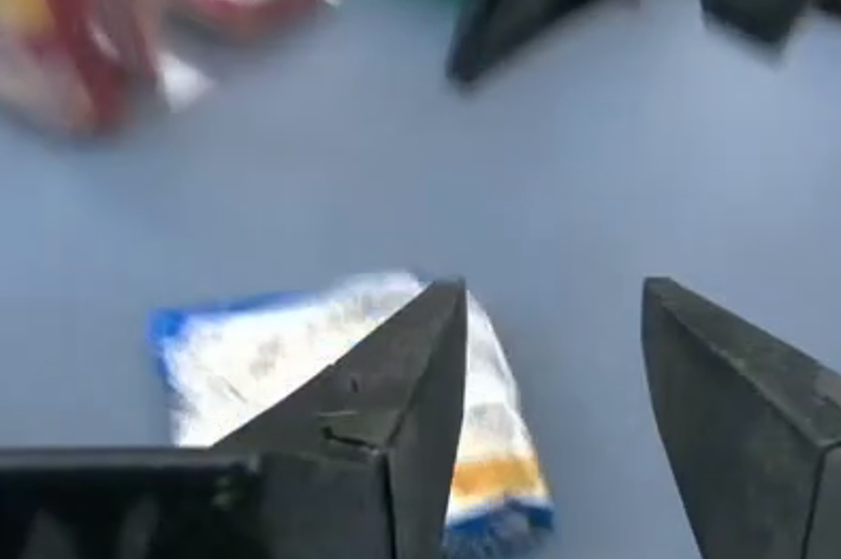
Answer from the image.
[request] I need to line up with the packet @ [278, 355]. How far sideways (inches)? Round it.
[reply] 3 inches to the left
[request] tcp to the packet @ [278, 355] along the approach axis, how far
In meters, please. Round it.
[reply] 0.12 meters
